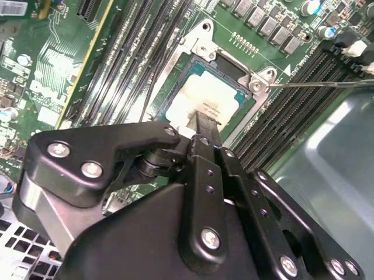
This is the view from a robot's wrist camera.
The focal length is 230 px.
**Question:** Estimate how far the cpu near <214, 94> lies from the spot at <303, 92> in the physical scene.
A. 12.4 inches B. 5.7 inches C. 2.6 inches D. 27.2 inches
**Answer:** C

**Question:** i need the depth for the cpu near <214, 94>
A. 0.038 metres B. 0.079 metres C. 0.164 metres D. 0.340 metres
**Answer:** C

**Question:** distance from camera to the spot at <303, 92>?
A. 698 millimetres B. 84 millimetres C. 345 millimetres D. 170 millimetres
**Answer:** D

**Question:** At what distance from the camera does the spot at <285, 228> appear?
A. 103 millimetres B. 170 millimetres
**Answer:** A

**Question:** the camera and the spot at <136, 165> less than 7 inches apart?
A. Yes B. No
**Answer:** A

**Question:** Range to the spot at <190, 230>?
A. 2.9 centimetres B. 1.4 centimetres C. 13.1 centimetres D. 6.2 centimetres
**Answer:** D

